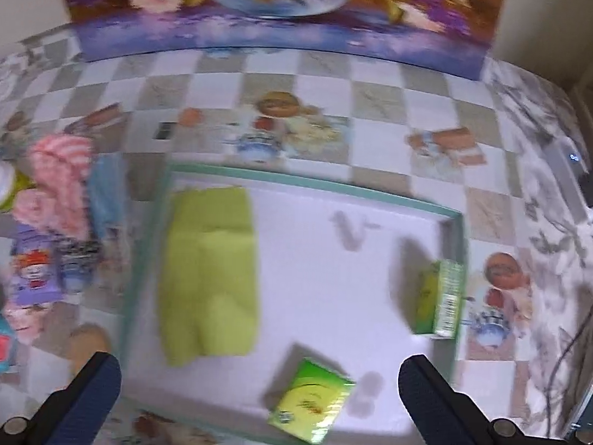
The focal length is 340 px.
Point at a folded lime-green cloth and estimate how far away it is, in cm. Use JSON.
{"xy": [209, 276], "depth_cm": 29.1}
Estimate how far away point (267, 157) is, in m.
0.344
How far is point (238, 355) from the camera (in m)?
0.295
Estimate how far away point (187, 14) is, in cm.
35.3
